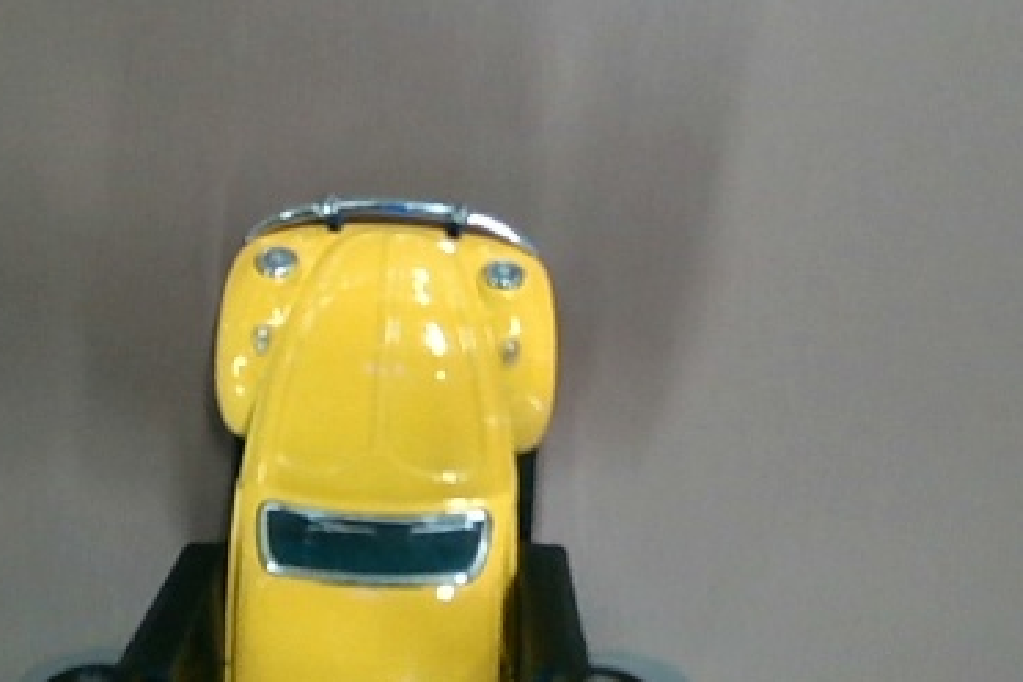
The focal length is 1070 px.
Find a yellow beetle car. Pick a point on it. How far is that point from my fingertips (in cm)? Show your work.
Where the fingertips would meet: at (379, 606), depth ≈ 16.4 cm
Yellow beetle car: at (383, 325), depth ≈ 13.9 cm
Forward = object depth - fingertip depth = 13.9 - 16.4 = -2.5 cm
Right of the fingertips ≈ 0.2 cm
Down from the fingertips ≈ -4.6 cm
Straight-line distance = √(forward² + right² + down²) = √((-2.5)² + 0.2² + (-4.6)²) = 5.2 cm
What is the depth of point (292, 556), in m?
0.134
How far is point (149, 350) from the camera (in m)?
0.157
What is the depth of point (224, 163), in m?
0.153
